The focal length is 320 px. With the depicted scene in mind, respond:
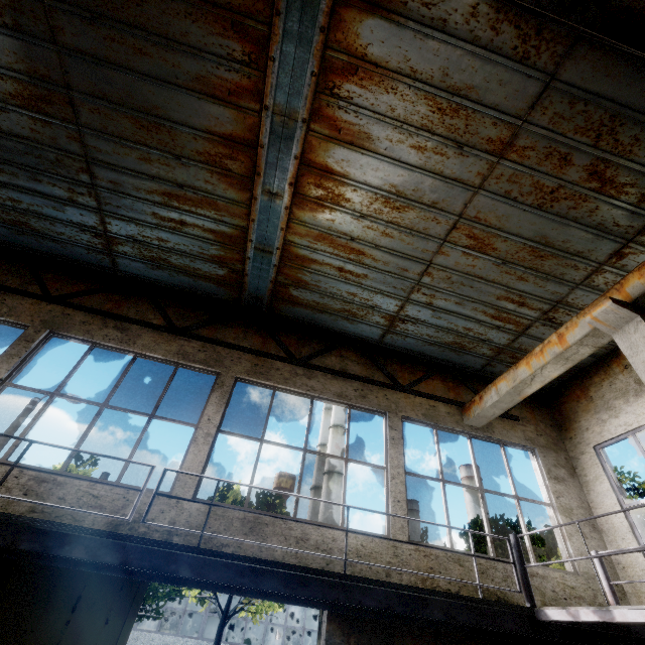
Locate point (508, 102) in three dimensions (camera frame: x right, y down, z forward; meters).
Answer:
(2.81, -3.32, 4.87)

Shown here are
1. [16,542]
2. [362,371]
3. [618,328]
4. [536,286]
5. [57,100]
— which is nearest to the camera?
[16,542]

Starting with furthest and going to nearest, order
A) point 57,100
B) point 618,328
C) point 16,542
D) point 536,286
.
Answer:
1. point 536,286
2. point 57,100
3. point 618,328
4. point 16,542

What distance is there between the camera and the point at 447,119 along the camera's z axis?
16.8 ft

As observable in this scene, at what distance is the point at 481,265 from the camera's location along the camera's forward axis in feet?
22.7

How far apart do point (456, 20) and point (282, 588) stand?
7.20 m

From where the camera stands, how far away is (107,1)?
457cm

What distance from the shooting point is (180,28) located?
4711 millimetres

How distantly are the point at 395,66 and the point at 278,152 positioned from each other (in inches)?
89.5

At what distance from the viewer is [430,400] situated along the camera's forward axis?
8438mm

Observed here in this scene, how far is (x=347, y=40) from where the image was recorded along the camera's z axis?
15.1ft

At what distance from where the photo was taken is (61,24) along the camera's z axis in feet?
15.7

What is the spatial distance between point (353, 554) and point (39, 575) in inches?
191

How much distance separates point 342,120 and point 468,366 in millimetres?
7240

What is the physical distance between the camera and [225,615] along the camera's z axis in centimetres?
1700

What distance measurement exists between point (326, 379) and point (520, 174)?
18.8 ft

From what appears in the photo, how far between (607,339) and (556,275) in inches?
70.2

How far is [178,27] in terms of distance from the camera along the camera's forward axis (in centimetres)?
470

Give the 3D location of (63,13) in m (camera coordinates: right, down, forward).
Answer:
(-3.77, -4.50, 4.70)

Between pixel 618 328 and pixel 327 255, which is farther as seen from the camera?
pixel 327 255

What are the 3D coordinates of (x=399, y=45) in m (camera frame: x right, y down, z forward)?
(1.09, -3.93, 4.58)

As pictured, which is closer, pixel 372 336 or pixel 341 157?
pixel 341 157

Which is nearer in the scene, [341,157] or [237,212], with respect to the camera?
[341,157]
